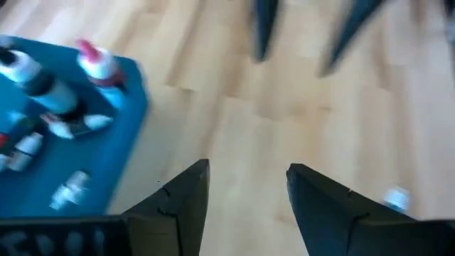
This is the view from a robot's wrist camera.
Is the x-value of the red-labelled bottle at column 98, row 63 larger than that of the white cap at column 21, row 71 in the image?
Answer: yes
Trimming one side off the image so that the red-labelled bottle at column 98, row 63 stays in, which side goes, the left or right?
Answer: right
